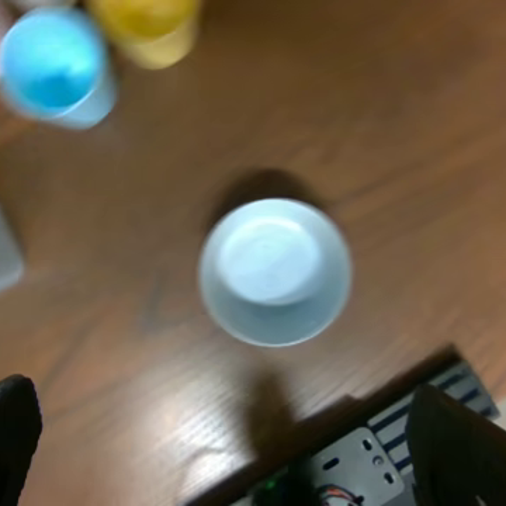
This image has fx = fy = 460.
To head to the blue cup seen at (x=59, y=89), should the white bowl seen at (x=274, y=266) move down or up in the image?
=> up
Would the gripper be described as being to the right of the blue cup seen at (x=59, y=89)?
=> yes
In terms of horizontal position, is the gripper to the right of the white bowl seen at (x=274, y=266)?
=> no
